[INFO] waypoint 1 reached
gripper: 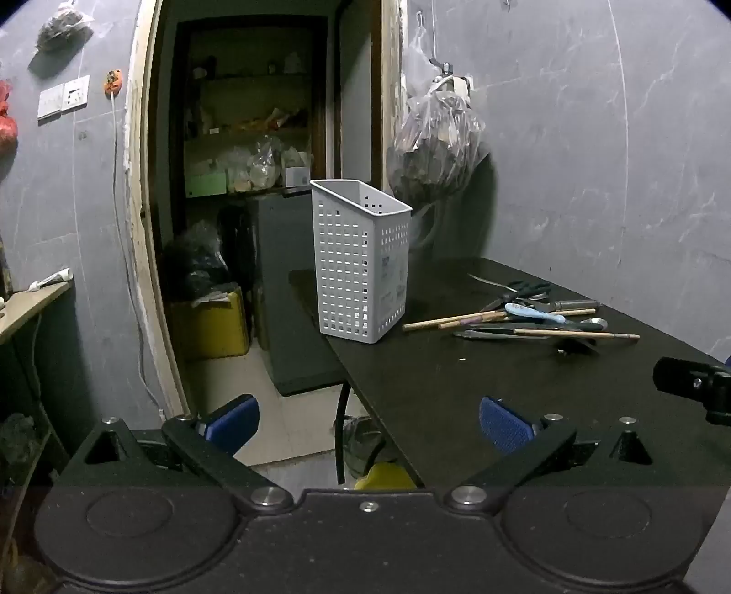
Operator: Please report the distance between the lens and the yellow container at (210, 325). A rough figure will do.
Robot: 1623 millimetres
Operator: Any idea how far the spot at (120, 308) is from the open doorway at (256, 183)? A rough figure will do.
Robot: 1372 millimetres
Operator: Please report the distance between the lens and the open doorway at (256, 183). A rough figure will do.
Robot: 1871 millimetres
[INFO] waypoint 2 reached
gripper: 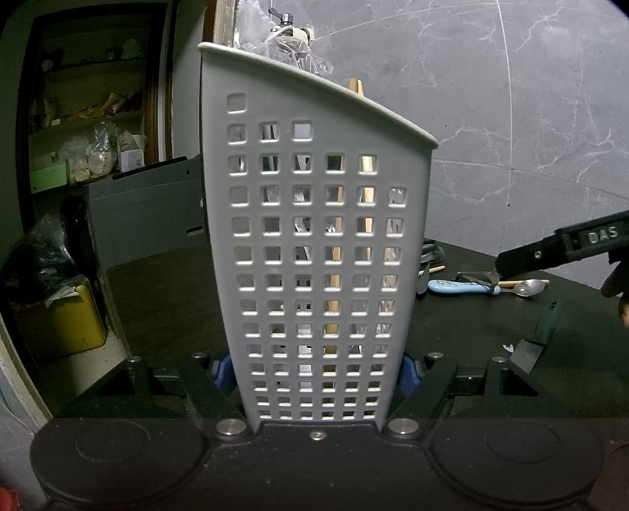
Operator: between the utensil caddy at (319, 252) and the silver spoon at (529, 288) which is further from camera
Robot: the silver spoon
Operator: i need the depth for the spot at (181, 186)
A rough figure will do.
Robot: 954 millimetres
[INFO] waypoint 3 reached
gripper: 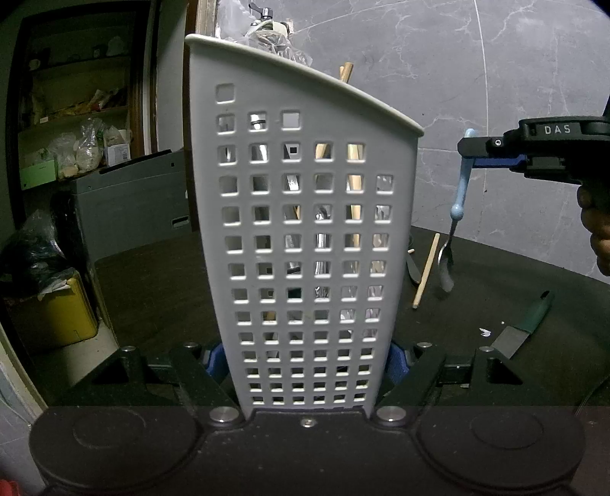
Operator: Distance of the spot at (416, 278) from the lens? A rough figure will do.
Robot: 289 millimetres
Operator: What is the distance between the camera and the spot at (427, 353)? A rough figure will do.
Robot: 85 millimetres
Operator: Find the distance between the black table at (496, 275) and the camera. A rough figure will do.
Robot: 294 millimetres
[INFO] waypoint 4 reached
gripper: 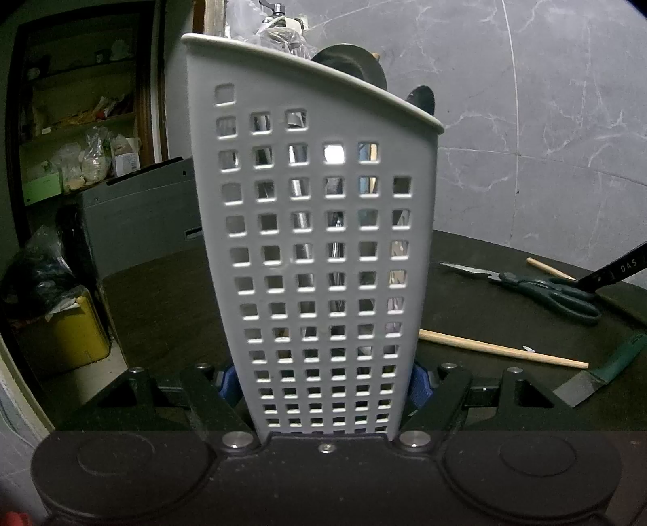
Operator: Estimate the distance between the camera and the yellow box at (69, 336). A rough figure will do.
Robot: 1022 millimetres
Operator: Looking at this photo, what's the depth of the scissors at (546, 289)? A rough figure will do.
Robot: 250 millimetres
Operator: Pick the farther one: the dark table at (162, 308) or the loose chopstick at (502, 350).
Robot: the dark table
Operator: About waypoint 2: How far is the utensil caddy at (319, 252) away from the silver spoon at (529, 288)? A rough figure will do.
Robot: 310 millimetres
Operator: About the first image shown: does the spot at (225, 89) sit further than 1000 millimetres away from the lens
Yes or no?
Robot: yes
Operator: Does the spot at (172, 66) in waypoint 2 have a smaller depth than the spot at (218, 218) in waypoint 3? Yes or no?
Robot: no
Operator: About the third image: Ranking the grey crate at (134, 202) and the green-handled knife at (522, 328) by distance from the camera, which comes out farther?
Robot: the grey crate
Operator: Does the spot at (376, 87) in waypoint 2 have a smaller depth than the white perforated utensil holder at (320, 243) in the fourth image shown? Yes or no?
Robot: no
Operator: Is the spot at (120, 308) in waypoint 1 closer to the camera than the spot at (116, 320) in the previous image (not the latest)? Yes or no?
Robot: no
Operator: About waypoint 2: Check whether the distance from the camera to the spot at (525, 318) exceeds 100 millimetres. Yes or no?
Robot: yes
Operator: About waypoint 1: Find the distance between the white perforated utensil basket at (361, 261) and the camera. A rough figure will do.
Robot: 333 millimetres
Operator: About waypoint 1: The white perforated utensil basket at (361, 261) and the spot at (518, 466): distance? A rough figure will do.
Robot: 282 millimetres
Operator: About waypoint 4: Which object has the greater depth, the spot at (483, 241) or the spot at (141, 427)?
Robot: the spot at (483, 241)
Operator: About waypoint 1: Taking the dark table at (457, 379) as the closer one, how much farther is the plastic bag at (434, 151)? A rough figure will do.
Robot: 317 millimetres
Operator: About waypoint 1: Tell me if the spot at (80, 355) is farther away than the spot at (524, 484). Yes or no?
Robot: yes
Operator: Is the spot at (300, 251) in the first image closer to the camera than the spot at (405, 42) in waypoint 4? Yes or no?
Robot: no
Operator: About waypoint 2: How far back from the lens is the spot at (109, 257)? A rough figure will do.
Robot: 843 millimetres
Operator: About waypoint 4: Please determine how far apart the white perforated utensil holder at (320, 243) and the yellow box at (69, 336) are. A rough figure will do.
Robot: 1563 millimetres
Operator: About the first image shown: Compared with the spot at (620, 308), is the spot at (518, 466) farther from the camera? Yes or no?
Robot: no
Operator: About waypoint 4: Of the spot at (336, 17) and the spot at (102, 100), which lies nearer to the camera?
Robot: the spot at (336, 17)
